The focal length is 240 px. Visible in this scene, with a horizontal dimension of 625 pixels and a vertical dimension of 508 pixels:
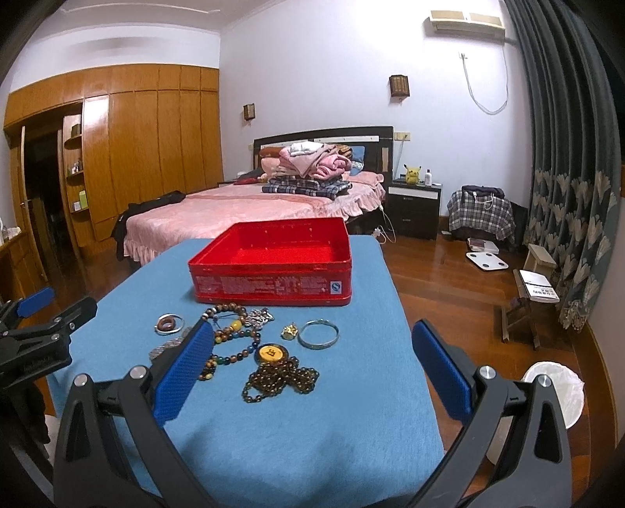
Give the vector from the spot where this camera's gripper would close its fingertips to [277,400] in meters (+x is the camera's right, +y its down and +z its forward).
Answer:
(-0.035, 0.100, 0.068)

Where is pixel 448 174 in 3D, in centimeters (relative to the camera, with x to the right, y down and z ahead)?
(131.9, -80.8, 199.4)

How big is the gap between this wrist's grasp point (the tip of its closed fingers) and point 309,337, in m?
0.166

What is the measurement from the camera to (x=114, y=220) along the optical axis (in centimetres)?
232.5

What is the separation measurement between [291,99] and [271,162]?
4.333ft

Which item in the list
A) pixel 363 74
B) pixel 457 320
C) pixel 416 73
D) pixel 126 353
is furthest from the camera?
pixel 363 74

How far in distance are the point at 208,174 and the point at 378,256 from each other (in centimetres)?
373.2

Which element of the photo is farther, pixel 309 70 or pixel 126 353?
pixel 309 70

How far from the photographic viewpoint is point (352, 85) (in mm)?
2135

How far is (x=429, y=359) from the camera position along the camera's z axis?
3.37 inches

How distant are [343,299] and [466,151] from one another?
2313 millimetres

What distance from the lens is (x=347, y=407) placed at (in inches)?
7.35

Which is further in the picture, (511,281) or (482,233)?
(482,233)

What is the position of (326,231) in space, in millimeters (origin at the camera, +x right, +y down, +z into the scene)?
(29, -57, 532)

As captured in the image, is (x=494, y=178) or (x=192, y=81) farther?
(x=192, y=81)

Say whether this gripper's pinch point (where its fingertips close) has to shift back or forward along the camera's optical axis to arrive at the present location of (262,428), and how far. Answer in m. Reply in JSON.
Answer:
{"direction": "forward", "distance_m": 0.038}

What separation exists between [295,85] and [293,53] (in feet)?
1.692

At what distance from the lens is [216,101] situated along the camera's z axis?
3152 millimetres

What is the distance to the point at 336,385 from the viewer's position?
213 millimetres

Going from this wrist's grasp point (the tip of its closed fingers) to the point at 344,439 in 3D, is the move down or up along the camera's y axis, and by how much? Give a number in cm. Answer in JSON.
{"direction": "down", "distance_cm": 11.5}

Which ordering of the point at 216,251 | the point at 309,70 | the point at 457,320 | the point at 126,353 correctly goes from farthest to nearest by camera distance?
the point at 309,70, the point at 457,320, the point at 216,251, the point at 126,353

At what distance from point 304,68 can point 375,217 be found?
2099 mm

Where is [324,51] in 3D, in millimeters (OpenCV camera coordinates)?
(131, -2449, 2088)

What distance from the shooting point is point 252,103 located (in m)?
2.884

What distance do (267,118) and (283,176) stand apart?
72.12 inches

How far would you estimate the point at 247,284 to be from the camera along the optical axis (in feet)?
1.091

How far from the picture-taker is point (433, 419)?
158mm
